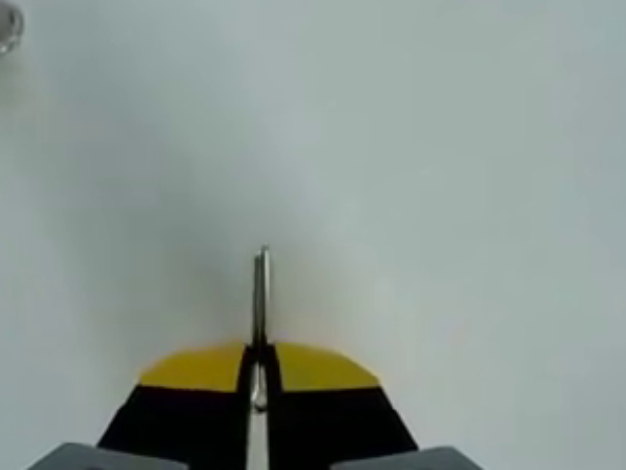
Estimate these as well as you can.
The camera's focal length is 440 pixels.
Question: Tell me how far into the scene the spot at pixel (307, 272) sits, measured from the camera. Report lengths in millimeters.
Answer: 141

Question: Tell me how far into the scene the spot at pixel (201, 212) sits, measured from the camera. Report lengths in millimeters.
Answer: 136

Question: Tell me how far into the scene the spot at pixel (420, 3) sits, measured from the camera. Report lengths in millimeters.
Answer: 151

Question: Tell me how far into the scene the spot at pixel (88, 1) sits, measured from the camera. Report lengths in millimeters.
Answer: 132

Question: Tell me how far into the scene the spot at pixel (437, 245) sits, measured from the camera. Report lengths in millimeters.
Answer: 148

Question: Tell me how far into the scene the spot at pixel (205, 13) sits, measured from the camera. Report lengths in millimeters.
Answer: 139

